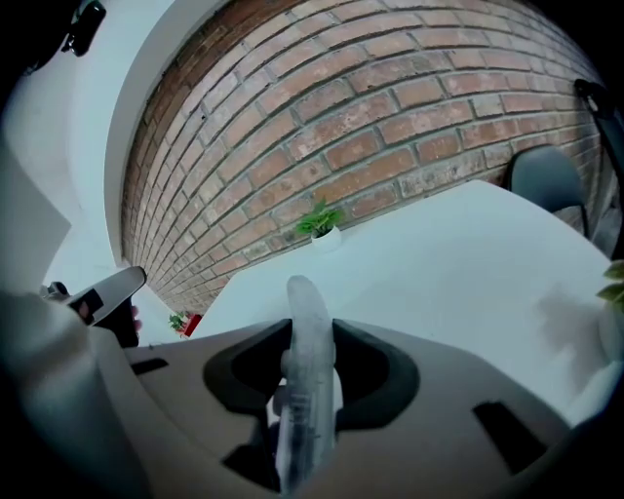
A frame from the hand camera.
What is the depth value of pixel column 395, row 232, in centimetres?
The depth is 25.1 cm.

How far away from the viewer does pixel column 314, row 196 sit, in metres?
0.321 m.

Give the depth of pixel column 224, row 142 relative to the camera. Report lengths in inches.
The depth is 10.9 in.

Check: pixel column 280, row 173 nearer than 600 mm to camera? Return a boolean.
True

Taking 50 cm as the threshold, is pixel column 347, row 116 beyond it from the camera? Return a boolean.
False

